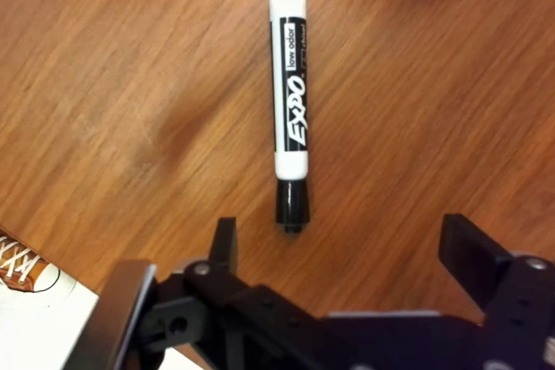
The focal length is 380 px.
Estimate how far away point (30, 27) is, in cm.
19.2
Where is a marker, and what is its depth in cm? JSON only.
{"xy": [289, 85], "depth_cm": 18.3}
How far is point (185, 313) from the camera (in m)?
0.113
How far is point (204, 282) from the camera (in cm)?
10.8
